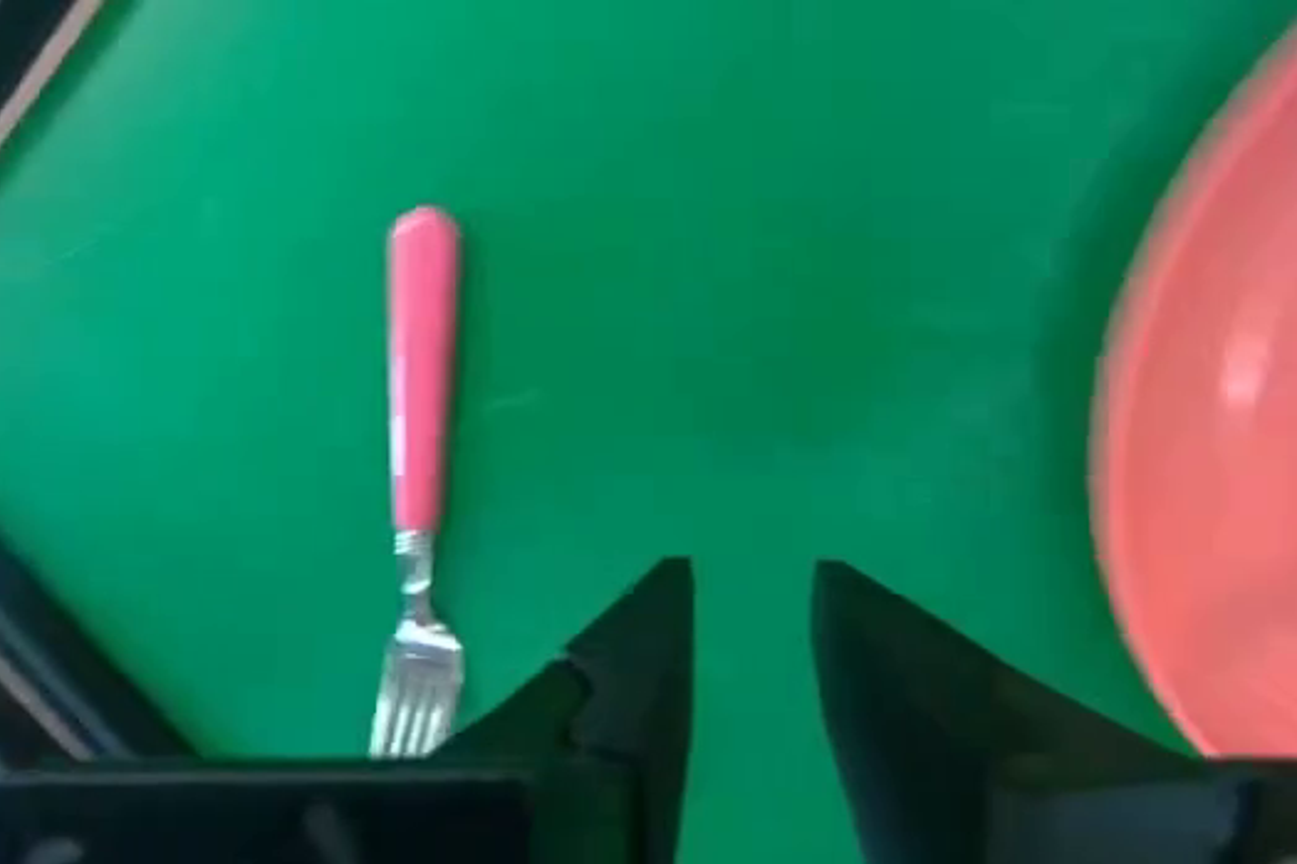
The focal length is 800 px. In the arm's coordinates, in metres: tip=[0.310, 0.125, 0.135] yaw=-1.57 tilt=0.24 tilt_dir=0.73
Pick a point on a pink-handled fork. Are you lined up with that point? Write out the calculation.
Pink-handled fork: at (417, 471)
Spot straight below the gripper: (788, 437)
Gap right in the image ≈ -0.121 m
Gap up in the image ≈ -0.013 m
Image right, in the arm's axes = (cos(yaw), sin(yaw)) = (cos(-1.57), sin(-1.57)) = (0.001, -1.000)
Image up, in the arm's axes = (-sin(yaw), cos(yaw)) = (1.000, 0.001)
Move = gap right × image right + gap up × image up = -0.121 × (0.001, -1.000) + (-0.013) × (1.000, 0.001) = (-0.013, 0.121) m
New position = tip + move = (0.310, 0.125) + (-0.013, 0.121) = (0.297, 0.246) m
Distance to move = √((-0.013)² + 0.121²) = 0.122 m
Lined up (within 0.02 m)? 0.122 ≥ 0.02, so no
